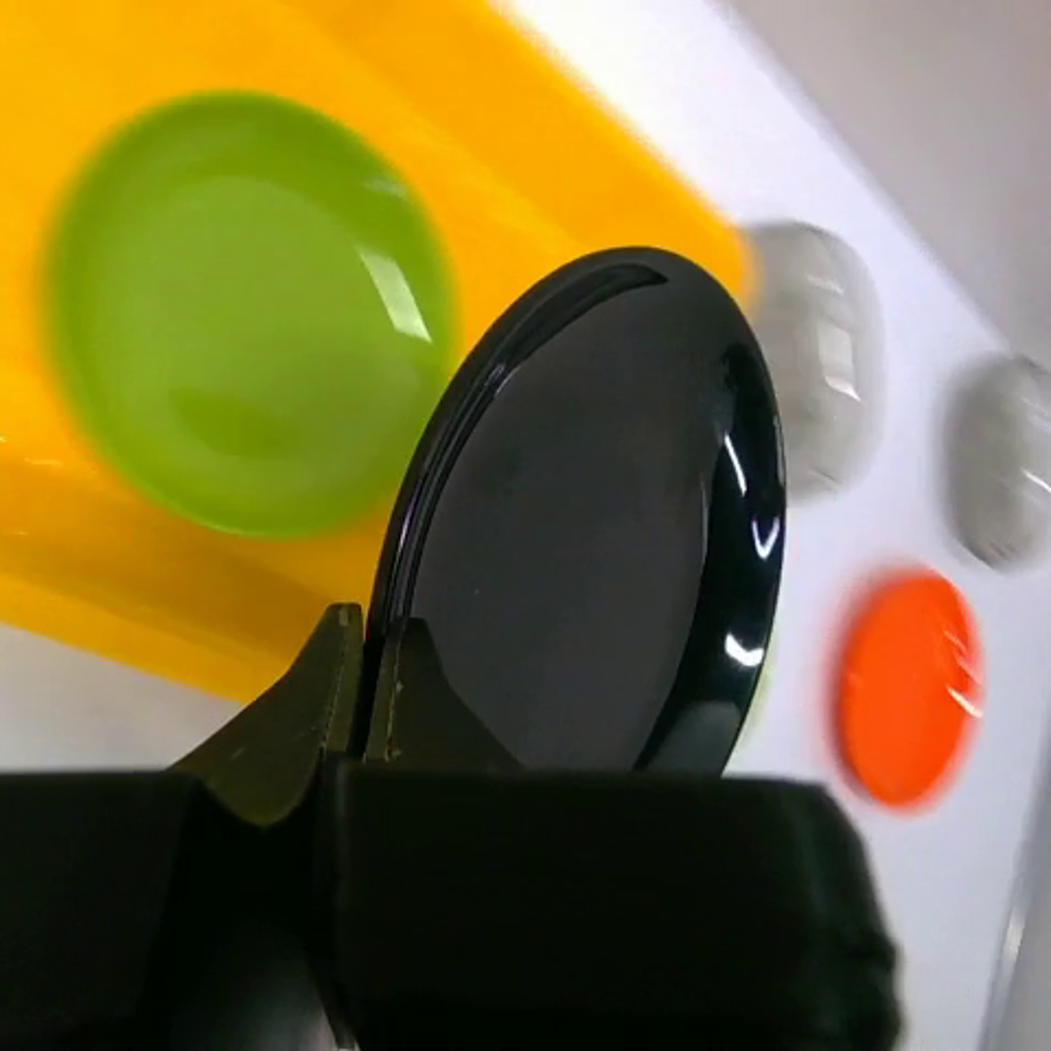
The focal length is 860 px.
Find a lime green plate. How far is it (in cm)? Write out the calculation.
Location: (250, 301)
Edge pixels: (157, 500), (335, 124)
Size in the image = sqrt((335 - 157)**2 + (500 - 124)**2) = 416 px
True size ~ 14.6 cm
Depth = focal length * true size / size in the image = 860 * 14.6 / 416 = 30.2 cm
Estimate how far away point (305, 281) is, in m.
0.308
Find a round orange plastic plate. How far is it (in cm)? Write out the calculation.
Location: (911, 679)
Edge pixels: (909, 574), (909, 804)
Size in the image = 804 - 574 = 230 px
True size ~ 15.0 cm
Depth = focal length * true size / size in the image = 860 * 15.0 / 230 = 56.1 cm
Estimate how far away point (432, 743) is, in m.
0.087
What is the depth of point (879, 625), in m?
0.528
